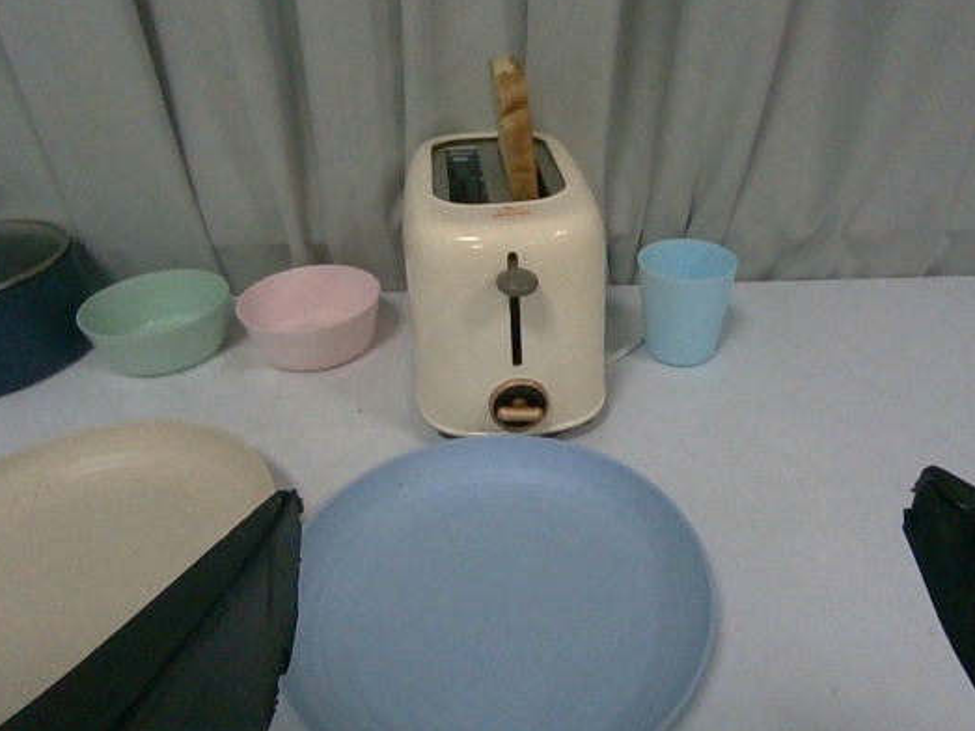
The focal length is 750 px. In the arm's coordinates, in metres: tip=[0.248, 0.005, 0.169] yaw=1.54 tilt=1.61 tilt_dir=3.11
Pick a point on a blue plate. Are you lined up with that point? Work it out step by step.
Blue plate: at (506, 599)
Where the gripper would land, going straight down: below the image
Error right in the image ≈ -0.021 m
Error up in the image ≈ 0.202 m
Image right, in the arm's axes = (cos(yaw), sin(yaw)) = (cos(1.54), sin(1.54)) = (0.031, 1.000)
Image up, in the arm's axes = (-sin(yaw), cos(yaw)) = (-1.000, 0.031)
Move = error right × image right + error up × image up = -0.021 × (0.031, 1.000) + 0.202 × (-1.000, 0.031) = (-0.203, -0.015) m
Target = tip + move = (0.248, 0.005) + (-0.203, -0.015) = (0.045, -0.010) m
Length of the move = √((-0.203)² + (-0.015)²) = 0.204 m
Lined up (within 0.02 m)? 0.204 ≥ 0.02, so no
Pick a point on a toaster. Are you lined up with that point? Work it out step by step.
Toaster: at (506, 273)
Where the gripper would land, going straight down: below the image
Error right in the image ≈ -0.018 m
Error up in the image ≈ 0.319 m
Image right, in the arm's axes = (cos(yaw), sin(yaw)) = (cos(1.54), sin(1.54)) = (0.031, 1.000)
Image up, in the arm's axes = (-sin(yaw), cos(yaw)) = (-1.000, 0.031)
Move = error right × image right + error up × image up = -0.018 × (0.031, 1.000) + 0.319 × (-1.000, 0.031) = (-0.320, -0.008) m
Target = tip + move = (0.248, 0.005) + (-0.320, -0.008) = (-0.072, -0.003) m
Length of the move = √((-0.320)² + (-0.008)²) = 0.320 m
Lined up (within 0.02 m)? 0.320 ≥ 0.02, so no
